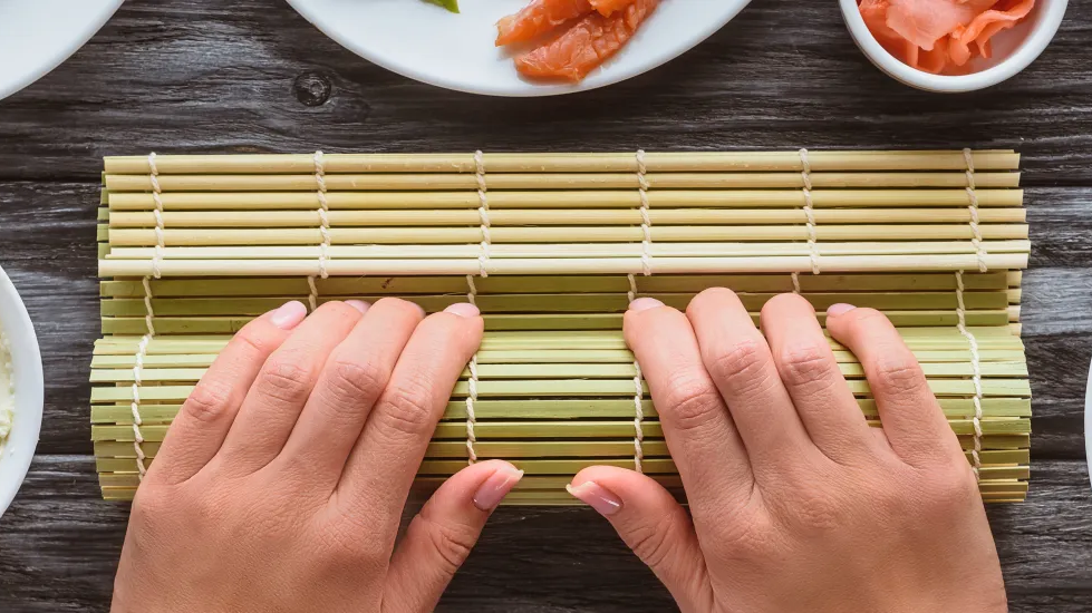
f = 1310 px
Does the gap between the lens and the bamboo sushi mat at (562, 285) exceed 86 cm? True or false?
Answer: false
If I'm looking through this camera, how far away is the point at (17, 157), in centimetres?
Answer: I'd estimate 36.7 cm.
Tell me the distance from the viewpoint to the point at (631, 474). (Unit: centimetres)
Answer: Around 32.5 cm.
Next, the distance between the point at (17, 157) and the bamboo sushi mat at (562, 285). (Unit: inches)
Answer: Looks like 6.3 in.
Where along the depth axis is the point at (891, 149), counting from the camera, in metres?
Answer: The depth is 0.362 m.
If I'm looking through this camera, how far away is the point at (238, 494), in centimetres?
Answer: The depth is 31.8 cm.
